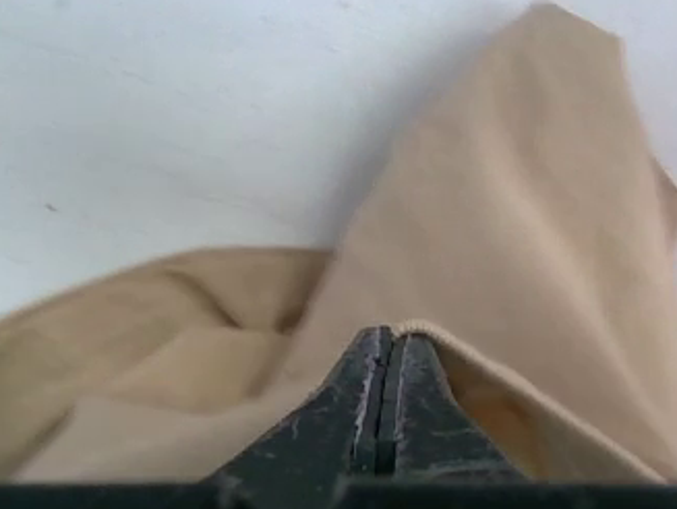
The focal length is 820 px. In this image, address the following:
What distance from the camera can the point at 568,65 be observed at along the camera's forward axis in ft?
1.02

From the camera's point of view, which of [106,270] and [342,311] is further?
[106,270]

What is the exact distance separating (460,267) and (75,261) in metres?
0.14

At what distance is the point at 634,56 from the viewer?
387 millimetres

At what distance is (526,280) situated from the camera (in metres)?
0.27

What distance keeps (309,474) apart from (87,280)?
0.812 ft

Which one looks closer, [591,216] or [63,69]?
[591,216]

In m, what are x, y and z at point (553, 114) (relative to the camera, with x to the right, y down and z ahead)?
(0.081, -0.053, 0.301)

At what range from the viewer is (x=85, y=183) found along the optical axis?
0.32m

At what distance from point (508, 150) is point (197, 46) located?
13.5 cm

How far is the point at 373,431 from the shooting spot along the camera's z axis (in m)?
0.10

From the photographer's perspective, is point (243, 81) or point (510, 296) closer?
point (510, 296)

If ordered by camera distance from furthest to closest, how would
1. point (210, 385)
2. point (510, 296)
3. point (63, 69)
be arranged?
point (63, 69) > point (210, 385) > point (510, 296)

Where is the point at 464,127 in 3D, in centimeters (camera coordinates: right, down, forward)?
(4.6, -4.6, 29.1)

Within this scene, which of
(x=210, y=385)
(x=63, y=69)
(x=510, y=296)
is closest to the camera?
(x=510, y=296)

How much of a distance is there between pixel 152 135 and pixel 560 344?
177 millimetres

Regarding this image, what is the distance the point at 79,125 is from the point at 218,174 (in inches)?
2.16

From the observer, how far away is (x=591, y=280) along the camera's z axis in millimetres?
280

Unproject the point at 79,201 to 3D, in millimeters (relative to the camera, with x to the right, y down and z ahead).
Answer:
(-97, -20, 318)

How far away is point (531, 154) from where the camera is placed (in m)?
0.30

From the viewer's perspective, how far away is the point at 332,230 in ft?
1.11

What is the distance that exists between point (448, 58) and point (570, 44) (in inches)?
2.55

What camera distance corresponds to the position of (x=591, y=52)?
0.31 metres
